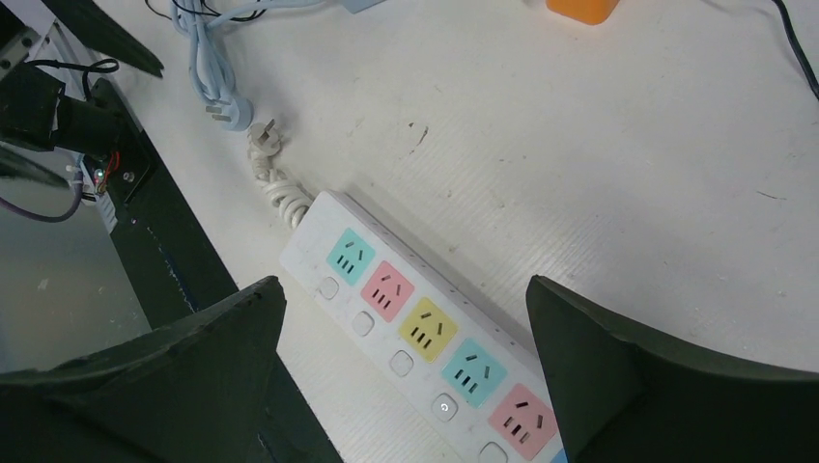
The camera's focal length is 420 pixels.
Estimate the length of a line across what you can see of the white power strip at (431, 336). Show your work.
Actual size ≈ 7.9 cm
Edge pixels: (388, 377), (469, 302)
Size in the image = √((469 - 388)² + (377 - 302)²) = 110 px
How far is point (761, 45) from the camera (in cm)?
24.4
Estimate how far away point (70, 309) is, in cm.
54.3
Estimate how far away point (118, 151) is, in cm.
52.2
